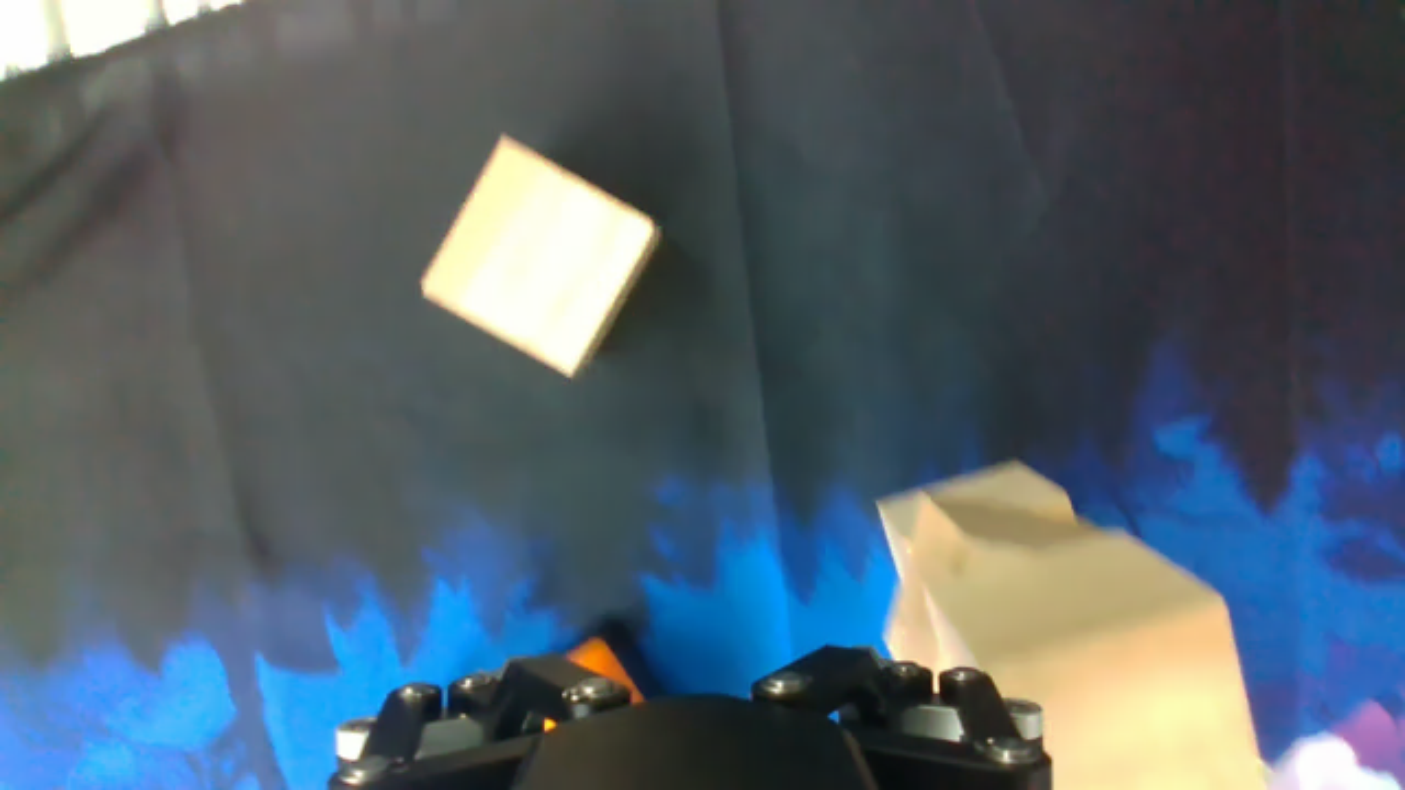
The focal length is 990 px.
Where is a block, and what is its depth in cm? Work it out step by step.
Position in the image: (549, 242)
Opposite edges: (460, 213), (621, 304)
Span in pixels = √((621 − 460)² + (304 − 213)²) = 185 px
Actual span ≈ 6.3 cm
Depth = focal length × actual span / span in pixels = 990 × 6.3 / 185 = 33.7 cm
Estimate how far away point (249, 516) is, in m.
0.411
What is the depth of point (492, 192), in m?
0.339
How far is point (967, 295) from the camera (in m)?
0.402
